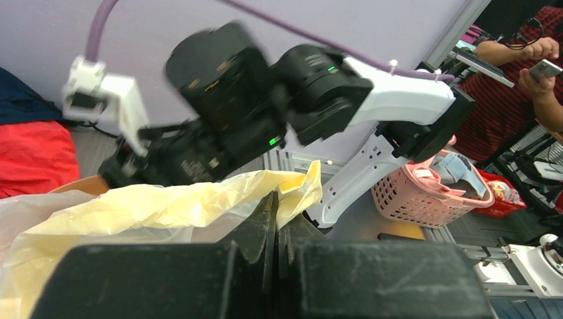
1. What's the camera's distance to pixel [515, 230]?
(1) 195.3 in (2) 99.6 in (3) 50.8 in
2
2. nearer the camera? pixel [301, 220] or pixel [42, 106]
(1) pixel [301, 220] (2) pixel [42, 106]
1
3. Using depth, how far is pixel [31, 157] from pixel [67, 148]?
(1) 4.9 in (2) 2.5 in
2
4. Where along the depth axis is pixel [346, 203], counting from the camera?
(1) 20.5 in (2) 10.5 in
1
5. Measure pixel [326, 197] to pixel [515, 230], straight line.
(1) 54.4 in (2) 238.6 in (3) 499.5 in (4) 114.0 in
4
